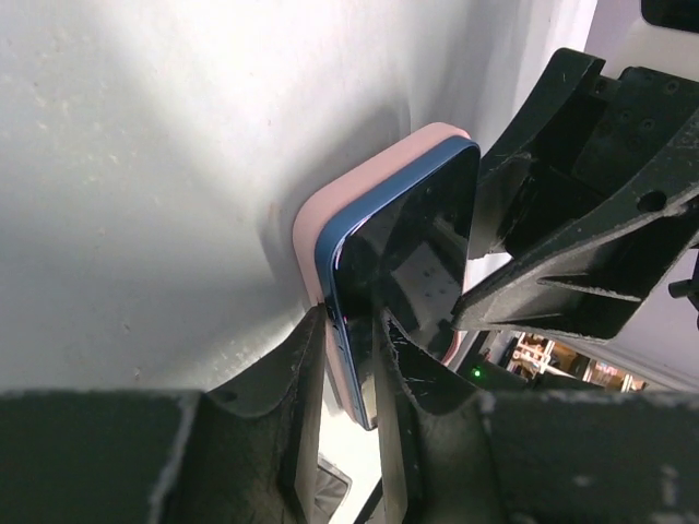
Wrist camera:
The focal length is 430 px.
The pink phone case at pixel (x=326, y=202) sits 13 centimeters from the camera.
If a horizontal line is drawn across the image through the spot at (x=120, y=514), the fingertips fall above it.
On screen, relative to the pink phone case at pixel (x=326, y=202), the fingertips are lower.
